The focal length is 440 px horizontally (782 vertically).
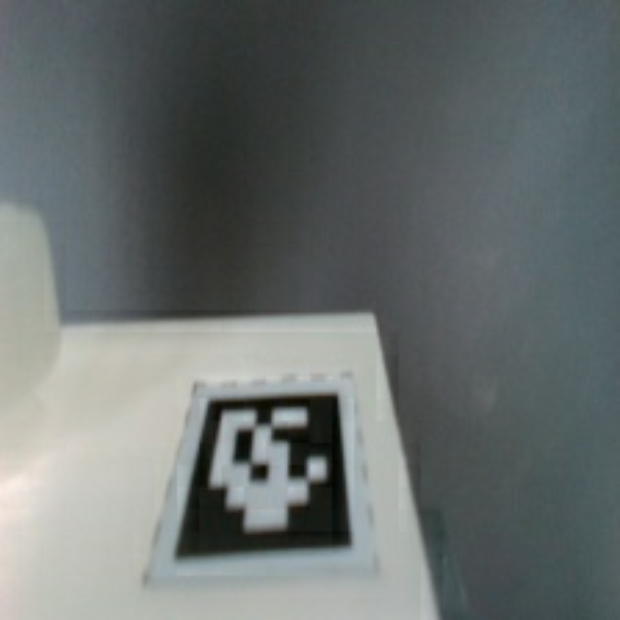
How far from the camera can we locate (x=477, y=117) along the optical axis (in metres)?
0.15

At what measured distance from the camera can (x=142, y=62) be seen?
13.0 cm

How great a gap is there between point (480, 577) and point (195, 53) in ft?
0.51

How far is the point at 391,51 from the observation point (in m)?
0.14

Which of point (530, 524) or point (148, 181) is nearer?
point (148, 181)

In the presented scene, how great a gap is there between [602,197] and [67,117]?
0.588 ft

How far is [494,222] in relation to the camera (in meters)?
0.15

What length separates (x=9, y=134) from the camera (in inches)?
5.08

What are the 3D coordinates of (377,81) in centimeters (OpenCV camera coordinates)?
(2.0, -4.0, 14.1)

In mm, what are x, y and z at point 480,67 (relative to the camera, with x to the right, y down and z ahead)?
(54, -44, 144)

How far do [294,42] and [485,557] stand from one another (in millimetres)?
137

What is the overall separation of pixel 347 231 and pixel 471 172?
0.04 m

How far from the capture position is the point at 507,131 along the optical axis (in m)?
0.15

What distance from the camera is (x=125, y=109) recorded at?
13.2 centimetres

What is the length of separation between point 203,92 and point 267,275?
3.8 cm

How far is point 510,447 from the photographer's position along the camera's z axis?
17.2cm

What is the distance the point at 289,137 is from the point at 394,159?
0.04 m

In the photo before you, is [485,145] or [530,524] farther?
[530,524]

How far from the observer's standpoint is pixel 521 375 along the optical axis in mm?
167

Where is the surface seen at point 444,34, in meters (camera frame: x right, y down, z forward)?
(0.042, -0.049, 0.141)
